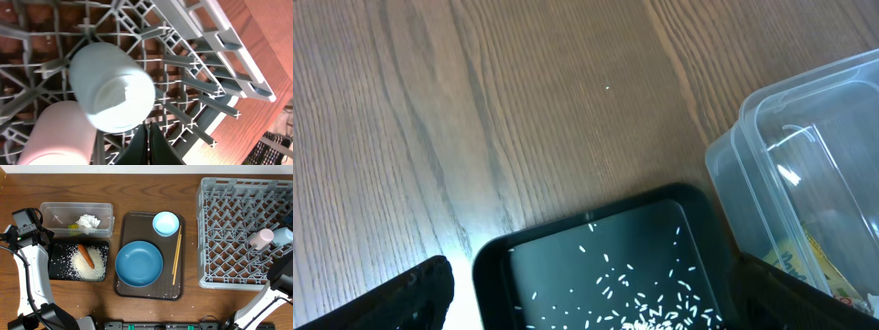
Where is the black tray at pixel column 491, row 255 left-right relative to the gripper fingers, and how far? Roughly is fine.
8 centimeters left
